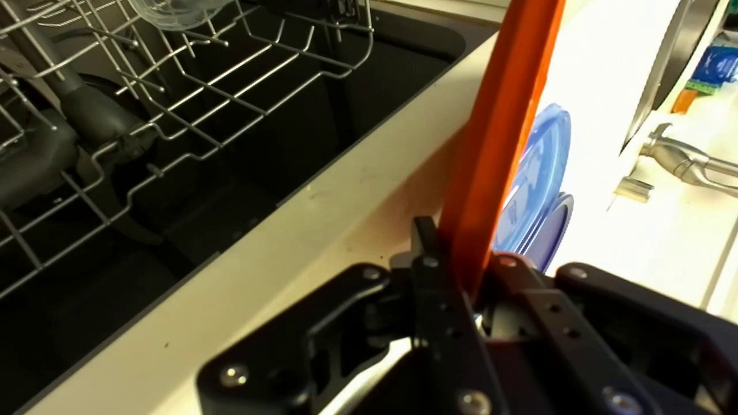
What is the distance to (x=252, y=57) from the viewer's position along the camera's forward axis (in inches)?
19.72

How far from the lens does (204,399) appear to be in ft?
0.253

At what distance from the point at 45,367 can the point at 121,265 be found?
0.264ft

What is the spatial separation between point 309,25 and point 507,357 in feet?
1.626

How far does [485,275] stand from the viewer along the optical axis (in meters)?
0.132

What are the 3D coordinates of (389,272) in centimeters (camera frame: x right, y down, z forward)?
(0.5, 1.9, 12.7)

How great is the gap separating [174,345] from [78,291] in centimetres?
20.9

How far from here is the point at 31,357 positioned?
290mm

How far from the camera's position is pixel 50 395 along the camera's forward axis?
15.9 cm

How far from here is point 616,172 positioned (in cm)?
88.8

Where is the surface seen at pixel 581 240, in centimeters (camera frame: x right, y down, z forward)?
(42.6, 6.6, 86.1)

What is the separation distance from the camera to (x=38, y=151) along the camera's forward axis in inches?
15.37

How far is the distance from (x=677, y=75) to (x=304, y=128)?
40.87 inches

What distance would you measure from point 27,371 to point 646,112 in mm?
1122

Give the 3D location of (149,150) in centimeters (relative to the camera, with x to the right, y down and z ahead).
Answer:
(-21.2, -5.5, 40.3)

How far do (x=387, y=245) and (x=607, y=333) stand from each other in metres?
0.126

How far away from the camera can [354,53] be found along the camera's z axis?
46.9 cm

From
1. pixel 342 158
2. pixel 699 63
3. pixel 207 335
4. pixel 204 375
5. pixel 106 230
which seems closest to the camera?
pixel 204 375

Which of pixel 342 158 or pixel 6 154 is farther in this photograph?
pixel 6 154

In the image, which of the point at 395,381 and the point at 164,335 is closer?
the point at 395,381

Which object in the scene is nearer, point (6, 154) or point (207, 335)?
point (207, 335)

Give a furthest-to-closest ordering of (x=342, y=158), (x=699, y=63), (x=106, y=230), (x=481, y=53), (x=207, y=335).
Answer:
(x=699, y=63)
(x=106, y=230)
(x=481, y=53)
(x=342, y=158)
(x=207, y=335)

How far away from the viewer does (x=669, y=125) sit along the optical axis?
3.416ft
